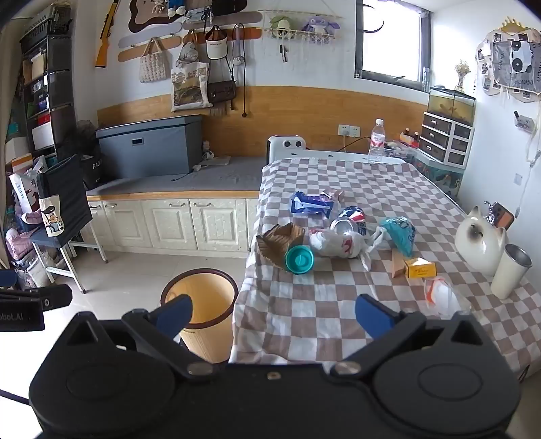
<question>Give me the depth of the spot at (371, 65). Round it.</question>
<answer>approximately 1.5m</answer>
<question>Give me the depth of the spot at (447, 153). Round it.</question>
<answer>approximately 1.2m</answer>
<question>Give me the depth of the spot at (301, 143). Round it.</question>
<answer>approximately 1.4m</answer>
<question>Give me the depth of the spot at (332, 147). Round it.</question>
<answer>approximately 1.8m</answer>
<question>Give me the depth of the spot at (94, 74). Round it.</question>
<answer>approximately 1.4m</answer>
